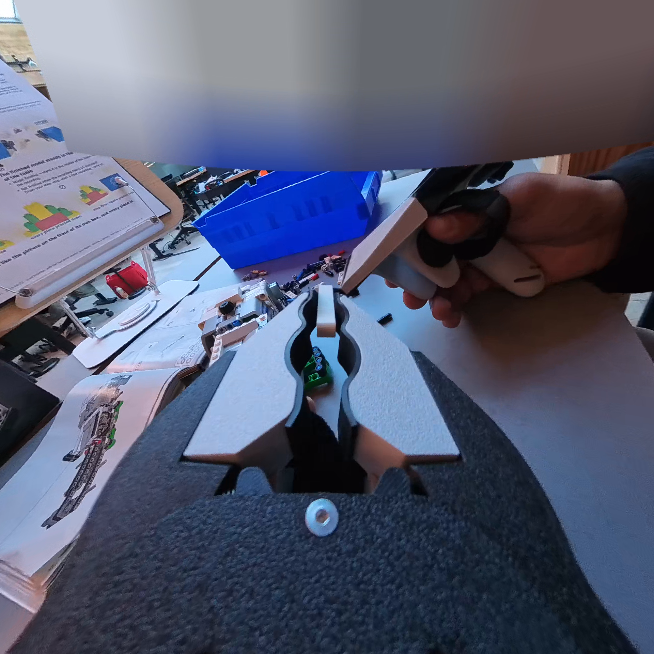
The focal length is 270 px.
viewer distance to the stand at (71, 212) (centimetres) = 39.8
viewer distance to the white beam at (325, 315) (centimetres) = 12.5
viewer distance to the open instruction booklet at (88, 442) (centimetres) = 27.7
viewer distance to the blue bin at (293, 219) (centimetres) = 41.9
